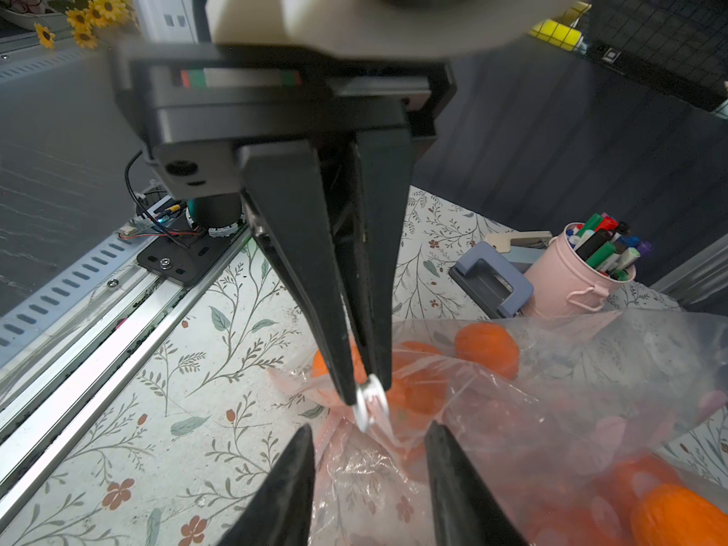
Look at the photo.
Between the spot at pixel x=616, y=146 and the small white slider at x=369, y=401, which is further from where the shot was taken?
The spot at pixel x=616, y=146

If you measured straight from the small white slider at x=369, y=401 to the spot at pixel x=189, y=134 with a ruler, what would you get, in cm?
9.4 cm

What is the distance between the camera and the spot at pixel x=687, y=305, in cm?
56.6 cm

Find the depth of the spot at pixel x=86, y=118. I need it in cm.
48.4 cm

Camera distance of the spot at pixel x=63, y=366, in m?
0.284 m

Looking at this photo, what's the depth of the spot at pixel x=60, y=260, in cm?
34.0 cm

